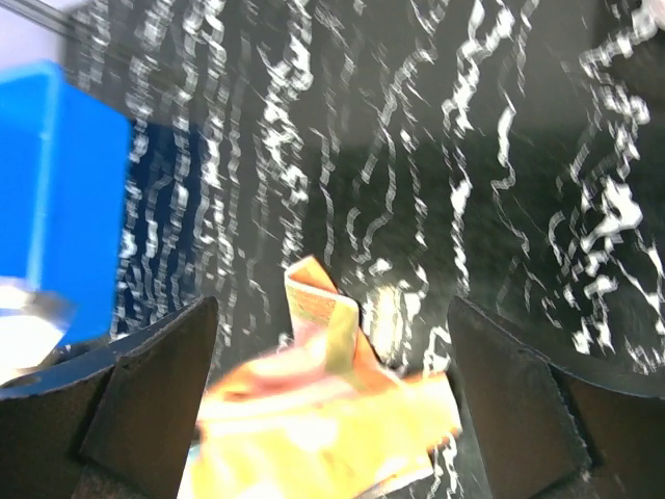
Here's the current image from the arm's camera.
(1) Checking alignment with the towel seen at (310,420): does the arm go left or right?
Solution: left
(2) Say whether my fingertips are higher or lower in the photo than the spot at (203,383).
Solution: higher
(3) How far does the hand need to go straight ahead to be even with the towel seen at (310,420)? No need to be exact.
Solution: 0.03 m
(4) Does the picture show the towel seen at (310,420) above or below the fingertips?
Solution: below
